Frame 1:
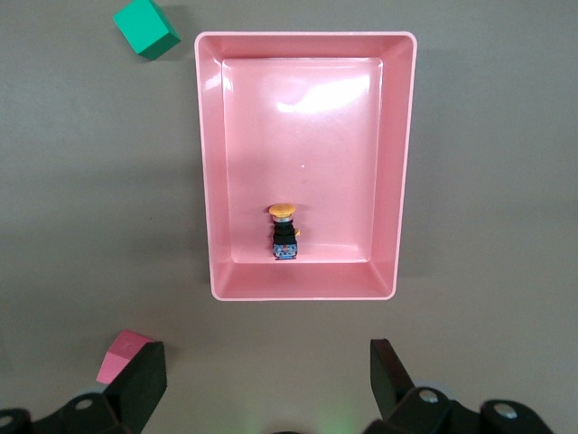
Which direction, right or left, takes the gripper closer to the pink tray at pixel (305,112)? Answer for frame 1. Right
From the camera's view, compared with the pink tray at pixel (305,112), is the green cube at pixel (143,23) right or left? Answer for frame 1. Left
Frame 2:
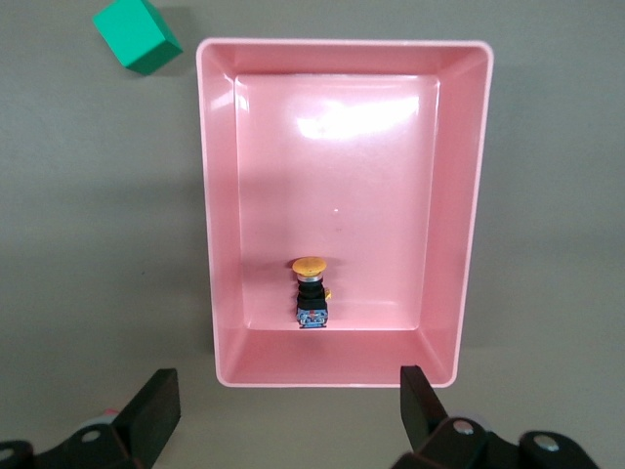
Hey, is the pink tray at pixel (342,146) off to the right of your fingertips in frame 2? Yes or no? Yes
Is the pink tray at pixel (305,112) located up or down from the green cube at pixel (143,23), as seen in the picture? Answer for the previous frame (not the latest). Down
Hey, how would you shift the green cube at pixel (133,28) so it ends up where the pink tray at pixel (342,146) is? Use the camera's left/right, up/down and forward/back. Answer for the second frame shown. Right: 0.197 meters / down: 0.091 meters / forward: 0.075 meters
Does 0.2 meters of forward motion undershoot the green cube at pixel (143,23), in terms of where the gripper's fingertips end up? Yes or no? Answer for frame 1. Yes
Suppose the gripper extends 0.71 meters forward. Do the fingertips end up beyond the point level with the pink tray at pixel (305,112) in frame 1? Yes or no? Yes
